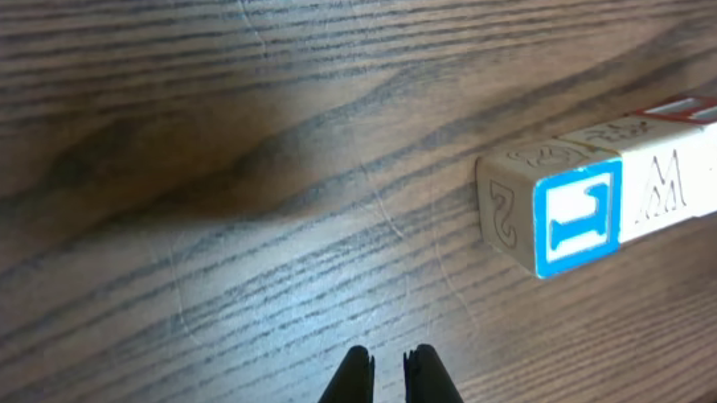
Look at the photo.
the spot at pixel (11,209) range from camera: 10.7 centimeters.
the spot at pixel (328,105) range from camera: 11.9 centimeters.
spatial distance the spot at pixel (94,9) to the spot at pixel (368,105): 6.7 centimeters.
